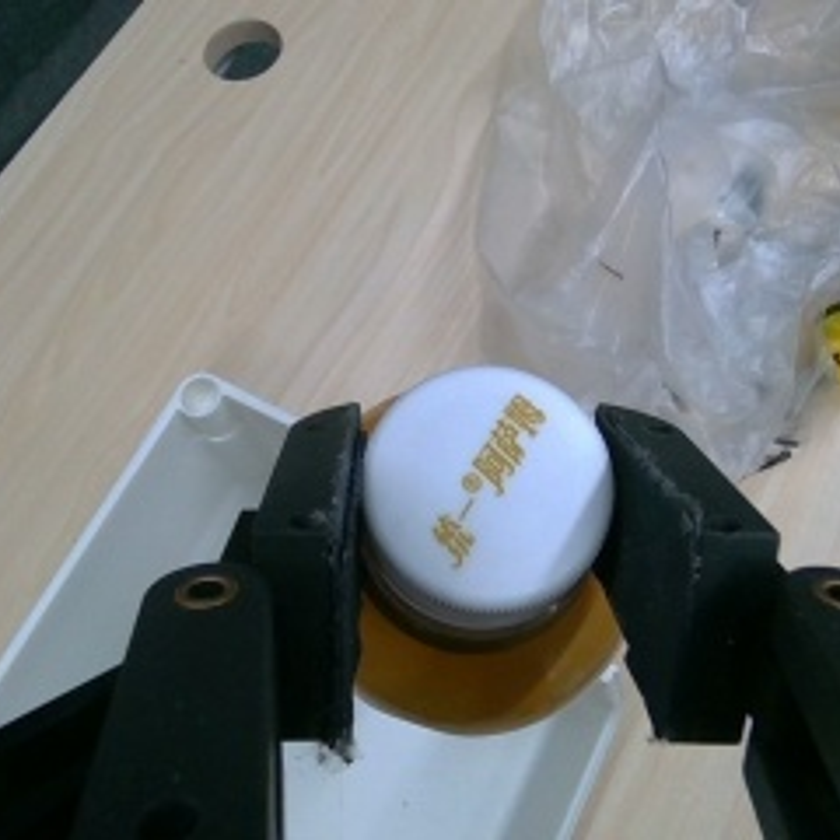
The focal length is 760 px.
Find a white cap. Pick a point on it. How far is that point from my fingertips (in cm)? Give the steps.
Where the fingertips would meet: pixel (477, 470), depth: about 11.4 cm
White cap: pixel (488, 498), depth: about 9.1 cm
Ahead = object depth - fingertip depth = 9.1 - 11.4 = -2.3 cm
Right of the fingertips: about -0.1 cm
Down from the fingertips: about 0.2 cm
Total distance = sqrt(ahead^2 + right^2 + down^2) = sqrt((-2.3)^2 + (-0.1)^2 + 0.2^2) = 2.3 cm
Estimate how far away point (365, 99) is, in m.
0.447
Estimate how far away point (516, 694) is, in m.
0.100
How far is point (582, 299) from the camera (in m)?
0.327
